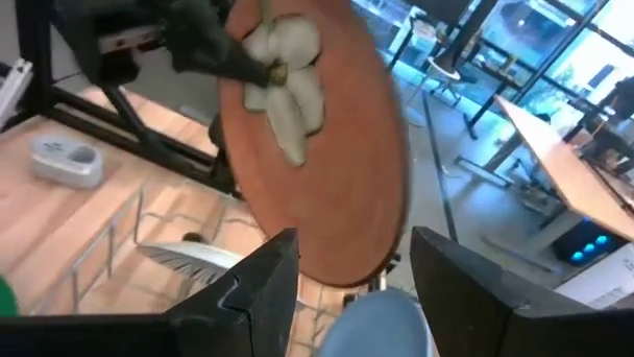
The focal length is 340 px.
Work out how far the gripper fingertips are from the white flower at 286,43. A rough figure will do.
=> 17 centimetres
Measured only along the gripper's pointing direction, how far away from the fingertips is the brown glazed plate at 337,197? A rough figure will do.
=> 11 centimetres
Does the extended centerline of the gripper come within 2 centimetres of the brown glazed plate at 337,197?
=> no
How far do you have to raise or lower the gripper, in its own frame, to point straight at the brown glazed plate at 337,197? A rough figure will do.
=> 3 centimetres down
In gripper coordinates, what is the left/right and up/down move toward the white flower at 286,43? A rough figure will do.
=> 4 centimetres left, 6 centimetres up
